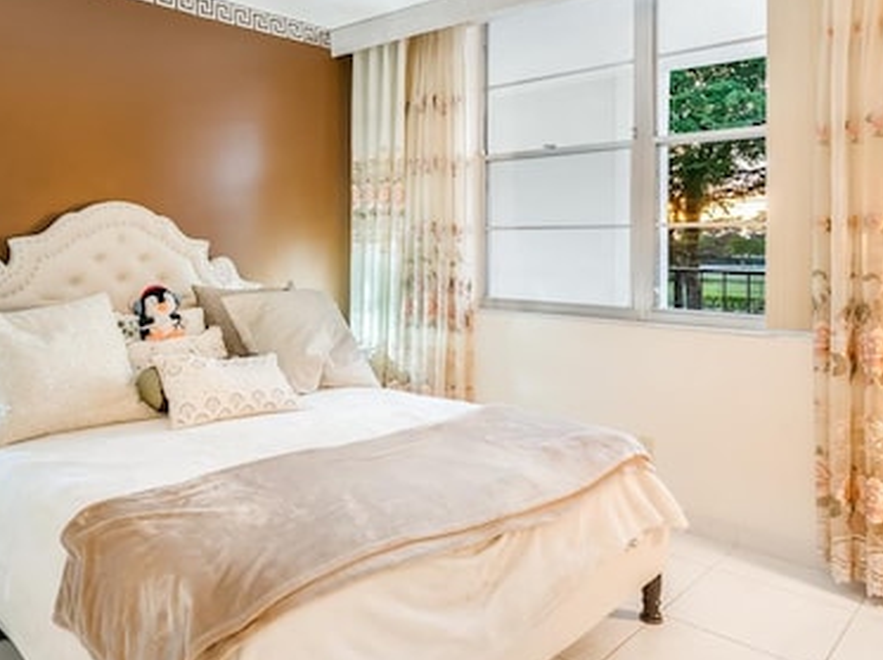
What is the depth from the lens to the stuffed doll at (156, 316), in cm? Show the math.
Opposite edges: (159, 285), (159, 340)
True size across the line of sight ≈ 24.6 cm
Apparent size = 340 − 285 = 55 px
Focal length ≈ 710 px
Depth = focal length × true size / apparent size = 710 × 24.6 / 55 = 317.6 cm
